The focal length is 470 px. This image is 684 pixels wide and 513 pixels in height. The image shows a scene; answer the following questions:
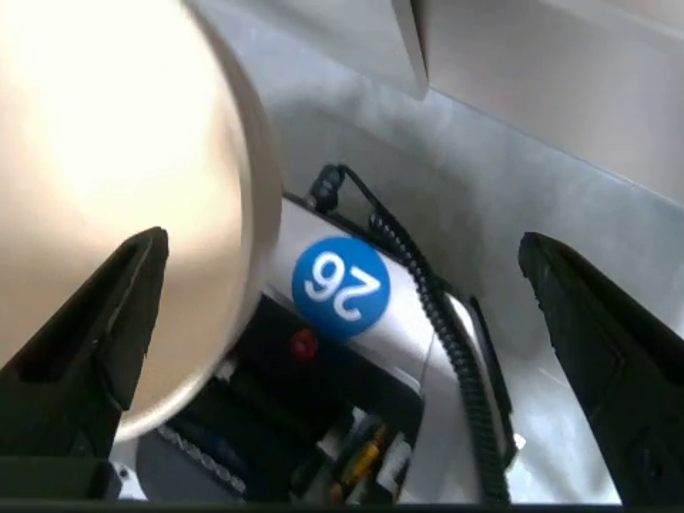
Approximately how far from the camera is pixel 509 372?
663 mm

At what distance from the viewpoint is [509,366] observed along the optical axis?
0.663 meters

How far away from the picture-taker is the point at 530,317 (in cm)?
65.5

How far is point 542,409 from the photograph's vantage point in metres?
0.658

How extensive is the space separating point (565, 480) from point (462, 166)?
0.456m

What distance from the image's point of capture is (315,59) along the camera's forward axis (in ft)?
2.245

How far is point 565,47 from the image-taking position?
44.9 cm

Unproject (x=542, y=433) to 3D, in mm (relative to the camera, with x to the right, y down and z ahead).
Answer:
(276, 246, 661)

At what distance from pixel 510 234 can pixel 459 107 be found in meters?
0.188

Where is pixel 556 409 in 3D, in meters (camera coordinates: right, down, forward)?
(0.292, 0.209, 0.653)

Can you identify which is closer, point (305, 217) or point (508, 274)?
point (305, 217)

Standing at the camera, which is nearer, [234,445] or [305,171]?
[234,445]

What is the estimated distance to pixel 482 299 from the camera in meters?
0.667

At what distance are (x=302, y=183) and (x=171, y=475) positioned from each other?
16.96 inches

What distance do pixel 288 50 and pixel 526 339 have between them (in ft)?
1.771

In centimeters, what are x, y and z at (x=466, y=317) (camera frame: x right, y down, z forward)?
(11.4, 5.6, 43.9)

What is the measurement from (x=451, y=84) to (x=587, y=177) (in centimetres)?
22.5

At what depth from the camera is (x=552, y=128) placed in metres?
0.527

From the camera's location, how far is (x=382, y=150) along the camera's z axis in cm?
67.8

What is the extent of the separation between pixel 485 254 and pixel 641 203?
199 mm
